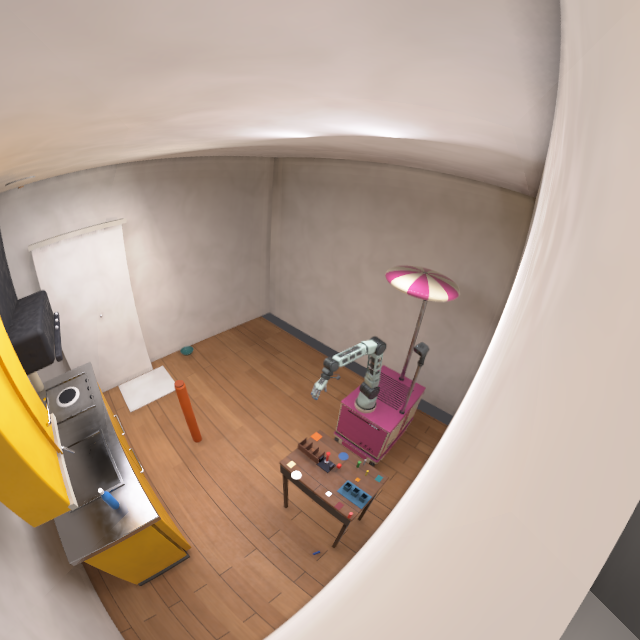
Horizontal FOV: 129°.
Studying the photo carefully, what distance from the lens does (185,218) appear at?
3.072 metres

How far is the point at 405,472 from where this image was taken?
241.8 centimetres

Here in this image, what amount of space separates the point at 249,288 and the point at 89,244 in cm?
255.4

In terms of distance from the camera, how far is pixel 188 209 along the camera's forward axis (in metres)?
3.050

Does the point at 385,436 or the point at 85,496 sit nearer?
the point at 85,496

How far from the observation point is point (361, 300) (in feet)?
11.503

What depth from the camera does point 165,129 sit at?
2.544ft

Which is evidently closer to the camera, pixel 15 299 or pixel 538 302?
pixel 538 302

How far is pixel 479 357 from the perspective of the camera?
2.666 m

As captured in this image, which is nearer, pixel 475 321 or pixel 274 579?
pixel 274 579

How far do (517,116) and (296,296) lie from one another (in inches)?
159.76

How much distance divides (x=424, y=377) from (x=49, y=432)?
11.568 ft

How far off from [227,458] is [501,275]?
313.2cm

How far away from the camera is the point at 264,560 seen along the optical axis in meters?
1.596

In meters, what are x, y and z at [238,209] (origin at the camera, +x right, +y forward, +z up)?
(-1.127, 3.606, 1.528)

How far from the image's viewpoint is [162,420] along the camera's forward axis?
8.703 ft

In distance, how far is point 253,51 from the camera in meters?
0.245

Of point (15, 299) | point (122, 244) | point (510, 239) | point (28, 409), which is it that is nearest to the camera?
point (28, 409)

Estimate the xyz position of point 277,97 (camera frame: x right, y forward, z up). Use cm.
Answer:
(-9.4, 48.9, 49.4)

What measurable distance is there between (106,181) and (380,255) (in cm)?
316.9

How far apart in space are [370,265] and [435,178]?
126.5 cm

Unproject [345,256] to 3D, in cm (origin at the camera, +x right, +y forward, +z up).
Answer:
(31.6, 344.2, 78.7)

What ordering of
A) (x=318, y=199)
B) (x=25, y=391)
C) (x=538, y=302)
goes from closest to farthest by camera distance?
(x=538, y=302) → (x=25, y=391) → (x=318, y=199)
